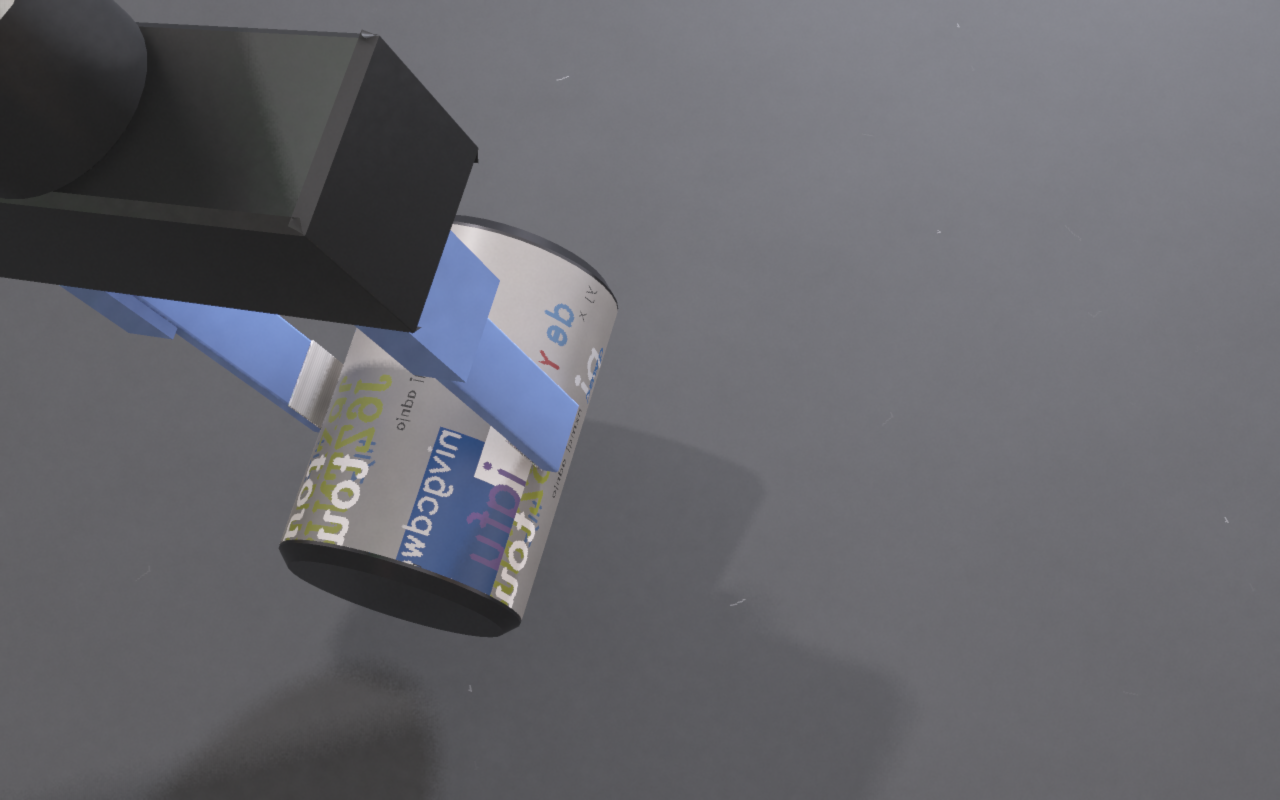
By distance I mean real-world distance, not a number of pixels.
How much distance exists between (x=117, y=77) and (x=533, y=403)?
0.167m

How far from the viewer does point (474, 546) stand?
1.678 ft

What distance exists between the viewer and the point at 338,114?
364 mm

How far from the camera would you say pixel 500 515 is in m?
0.517

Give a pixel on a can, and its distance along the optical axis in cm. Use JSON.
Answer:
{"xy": [437, 469], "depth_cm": 51.1}

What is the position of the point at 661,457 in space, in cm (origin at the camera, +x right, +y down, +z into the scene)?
(0.8, 2.0, 64.9)

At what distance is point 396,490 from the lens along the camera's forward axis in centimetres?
50.9

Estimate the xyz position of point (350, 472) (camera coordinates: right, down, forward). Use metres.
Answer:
(-0.081, 0.020, 0.515)

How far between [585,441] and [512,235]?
138 mm

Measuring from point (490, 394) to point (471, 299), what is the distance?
0.042 metres

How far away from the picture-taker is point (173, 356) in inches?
26.72

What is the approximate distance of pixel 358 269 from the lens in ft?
1.228

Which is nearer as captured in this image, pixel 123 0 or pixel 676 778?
pixel 676 778

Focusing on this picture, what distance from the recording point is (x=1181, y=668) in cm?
59.7

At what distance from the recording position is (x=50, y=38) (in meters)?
0.356

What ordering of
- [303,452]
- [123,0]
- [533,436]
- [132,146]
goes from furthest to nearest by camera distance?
[123,0]
[303,452]
[533,436]
[132,146]

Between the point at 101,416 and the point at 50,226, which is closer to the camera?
the point at 50,226

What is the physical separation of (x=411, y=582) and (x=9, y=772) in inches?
6.53
